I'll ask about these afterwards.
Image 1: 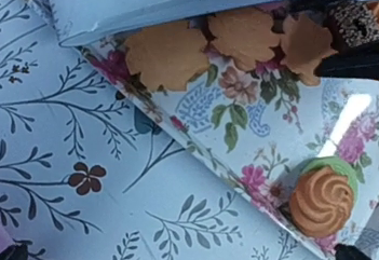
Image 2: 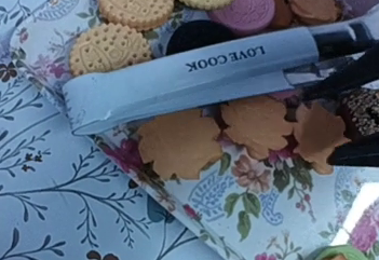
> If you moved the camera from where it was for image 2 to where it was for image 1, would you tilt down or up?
down
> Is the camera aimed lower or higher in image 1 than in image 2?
lower
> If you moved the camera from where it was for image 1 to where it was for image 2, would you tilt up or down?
up
